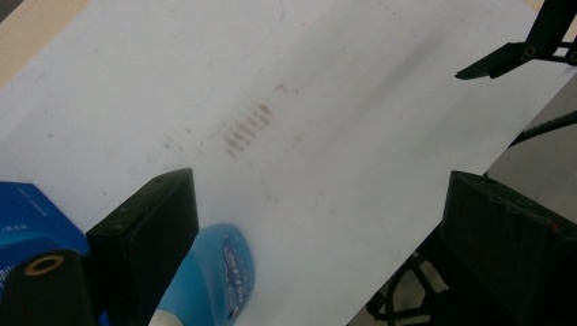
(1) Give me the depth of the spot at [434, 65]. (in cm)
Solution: Estimated at 35 cm.
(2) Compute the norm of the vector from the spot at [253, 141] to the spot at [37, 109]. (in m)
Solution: Roughly 0.28 m.
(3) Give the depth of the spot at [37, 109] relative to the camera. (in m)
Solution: I'd say 0.37 m.
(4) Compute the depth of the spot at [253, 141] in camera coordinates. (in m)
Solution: I'd say 0.35 m.
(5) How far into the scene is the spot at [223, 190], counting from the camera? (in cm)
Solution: Close to 35 cm.
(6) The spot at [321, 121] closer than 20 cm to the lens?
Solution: no
